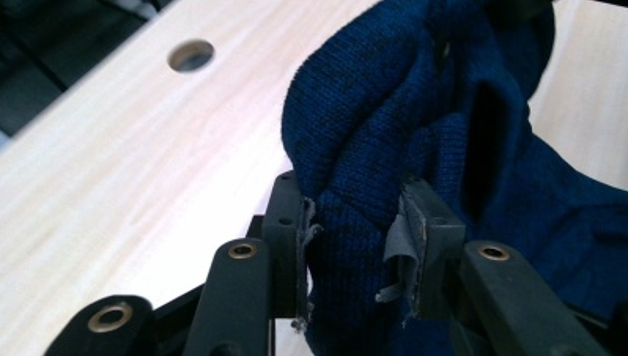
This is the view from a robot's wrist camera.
**Question:** What distance is the garment @ x=425, y=150 from the camera at? Roughly is fine.
**Answer:** Approx. 10 cm

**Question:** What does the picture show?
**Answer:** A black two-fingered gripper with worn grey pads is holding dark blue knitted fabric above a light wooden surface with a round hole in it.

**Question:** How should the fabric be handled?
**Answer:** Grip it gently and lift slowly so the knit doesn't snag or stretch.

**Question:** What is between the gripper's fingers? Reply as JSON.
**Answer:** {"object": "dark blue knitted fabric", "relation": "between", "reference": "gripper fingers"}

**Question:** Depth reading at pixel x=543, y=233? Roughly is fine.
**Answer:** Approx. 22 cm

**Question:** In terms of distance to the camera, which is greater: pixel x=369, y=118 or pixel x=506, y=224?
**Answer:** Pixel x=506, y=224

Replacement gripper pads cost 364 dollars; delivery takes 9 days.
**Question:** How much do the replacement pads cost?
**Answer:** 364 dollars

**Question:** Based on this photo, what's the distance between the garment @ x=425, y=150 and pixel x=321, y=191? Roughly is fine.
**Answer:** Approx. 3 cm

